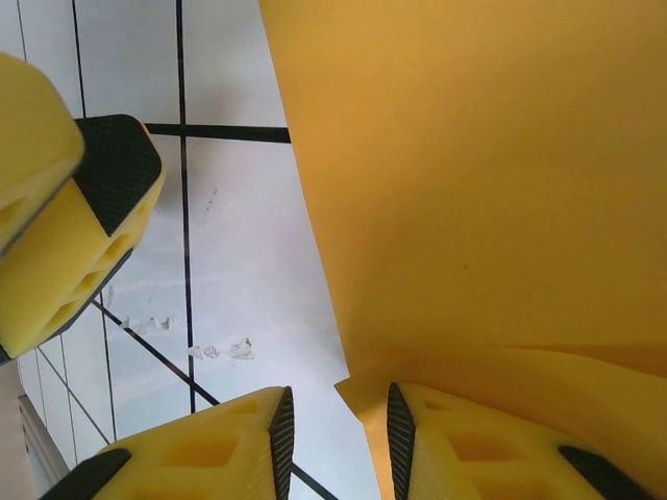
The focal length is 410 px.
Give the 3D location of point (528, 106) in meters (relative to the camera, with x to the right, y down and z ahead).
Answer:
(0.032, -0.024, 0.067)

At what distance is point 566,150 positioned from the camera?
0.064 meters

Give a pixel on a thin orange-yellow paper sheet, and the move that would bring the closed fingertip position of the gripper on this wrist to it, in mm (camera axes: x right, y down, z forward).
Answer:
(469, 177), offset (23, -49, -17)

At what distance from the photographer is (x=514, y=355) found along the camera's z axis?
7.5 cm

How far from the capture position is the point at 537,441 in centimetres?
6.4

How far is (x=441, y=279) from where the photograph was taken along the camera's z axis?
83 mm

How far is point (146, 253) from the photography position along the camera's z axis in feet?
0.587

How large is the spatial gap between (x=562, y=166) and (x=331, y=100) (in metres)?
0.052

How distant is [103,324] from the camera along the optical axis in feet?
0.776

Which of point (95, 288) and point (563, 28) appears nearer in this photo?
point (563, 28)

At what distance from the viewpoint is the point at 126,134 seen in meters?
0.094

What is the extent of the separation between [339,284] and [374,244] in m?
0.016

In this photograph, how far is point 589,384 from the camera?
67mm

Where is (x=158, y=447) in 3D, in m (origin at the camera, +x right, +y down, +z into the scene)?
(-0.028, 0.031, 0.065)

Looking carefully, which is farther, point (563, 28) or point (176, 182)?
point (176, 182)

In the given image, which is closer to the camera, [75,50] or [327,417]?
[327,417]

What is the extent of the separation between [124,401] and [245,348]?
0.141 metres

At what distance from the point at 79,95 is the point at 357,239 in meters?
0.188
